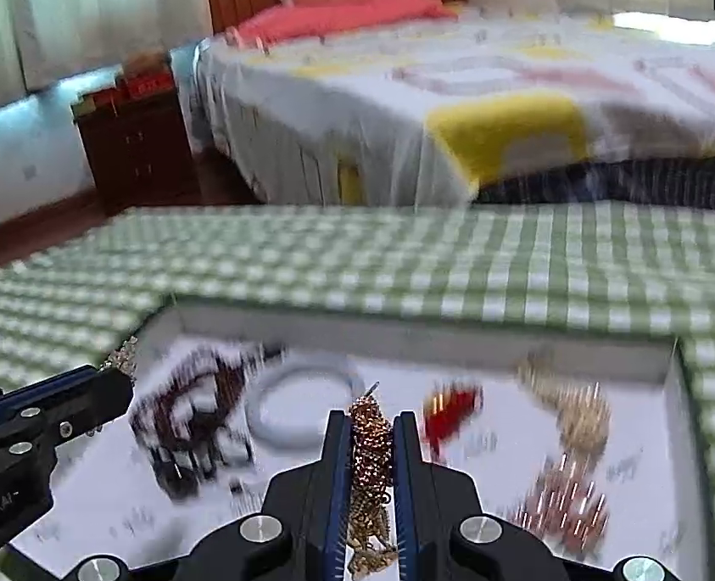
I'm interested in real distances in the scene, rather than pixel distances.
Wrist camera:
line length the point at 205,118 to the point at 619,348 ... 2.317 m
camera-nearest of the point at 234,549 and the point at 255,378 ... The point at 234,549
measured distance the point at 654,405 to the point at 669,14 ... 1.750 m
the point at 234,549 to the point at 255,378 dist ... 0.241 m
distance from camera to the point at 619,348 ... 0.257 m
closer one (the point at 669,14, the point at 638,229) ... The point at 638,229
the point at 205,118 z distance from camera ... 2.252 m
